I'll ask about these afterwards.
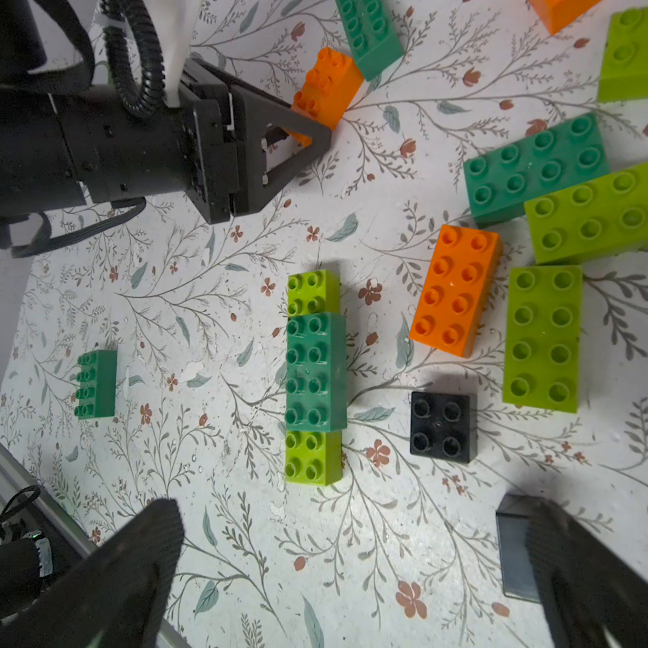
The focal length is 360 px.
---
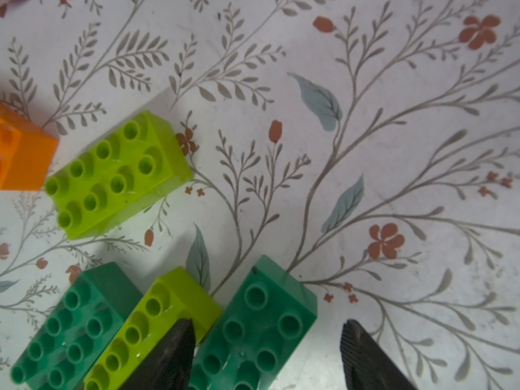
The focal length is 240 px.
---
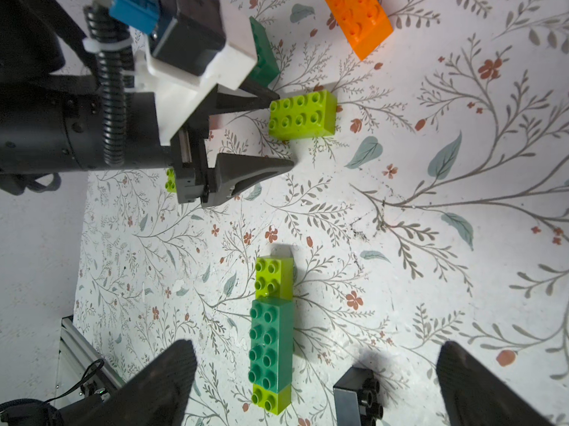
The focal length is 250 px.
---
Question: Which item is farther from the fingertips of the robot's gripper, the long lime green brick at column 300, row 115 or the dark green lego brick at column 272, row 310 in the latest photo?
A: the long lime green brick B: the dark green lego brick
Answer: A: the long lime green brick

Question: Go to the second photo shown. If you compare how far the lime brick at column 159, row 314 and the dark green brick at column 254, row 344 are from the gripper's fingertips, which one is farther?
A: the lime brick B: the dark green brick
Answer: A: the lime brick

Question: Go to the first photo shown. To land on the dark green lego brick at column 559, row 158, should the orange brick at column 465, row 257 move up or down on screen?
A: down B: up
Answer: B: up

